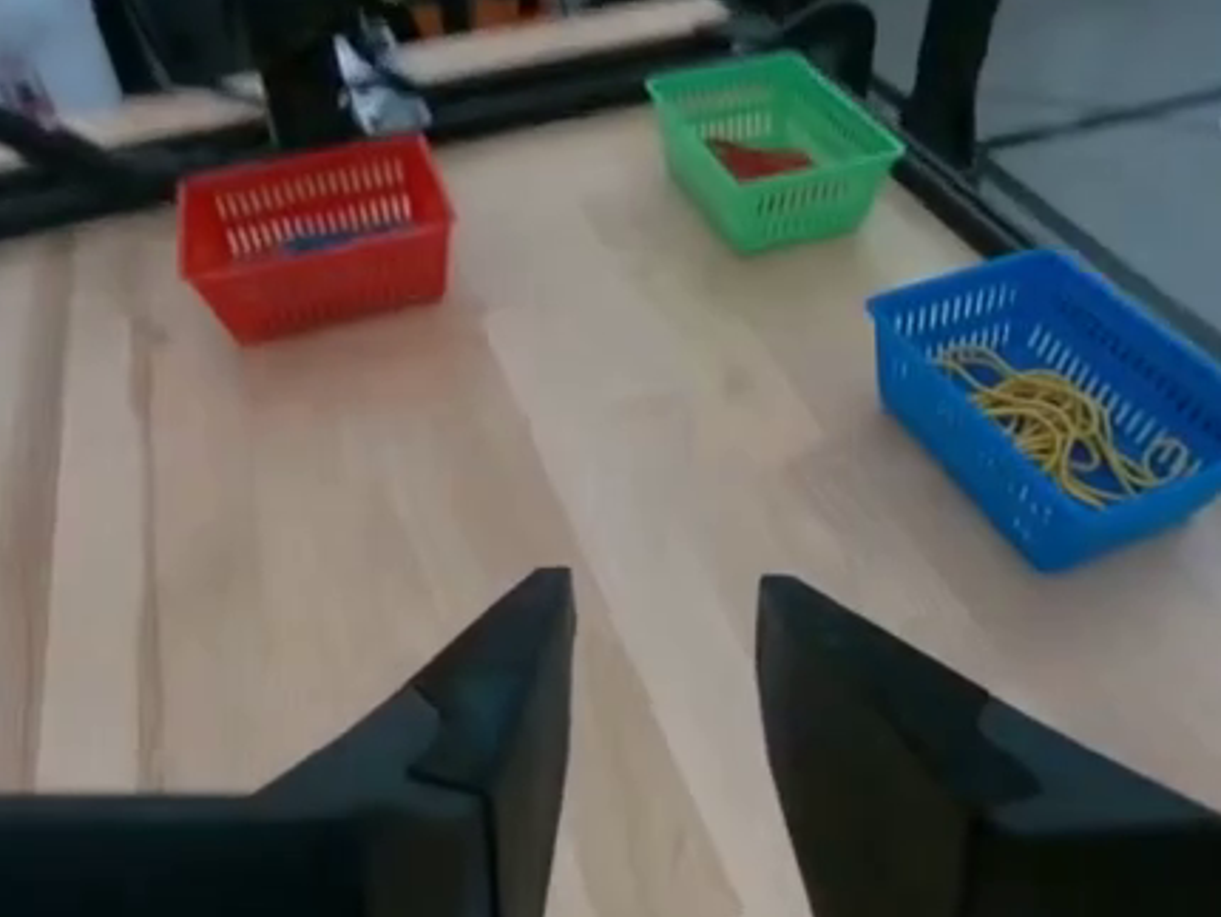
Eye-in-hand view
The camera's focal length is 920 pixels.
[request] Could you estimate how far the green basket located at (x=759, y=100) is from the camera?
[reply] 0.643 meters
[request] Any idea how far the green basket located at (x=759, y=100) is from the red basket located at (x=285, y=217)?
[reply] 0.333 meters
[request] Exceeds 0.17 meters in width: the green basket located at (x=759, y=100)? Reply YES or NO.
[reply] NO
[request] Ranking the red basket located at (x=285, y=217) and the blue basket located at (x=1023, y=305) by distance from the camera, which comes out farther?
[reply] The red basket
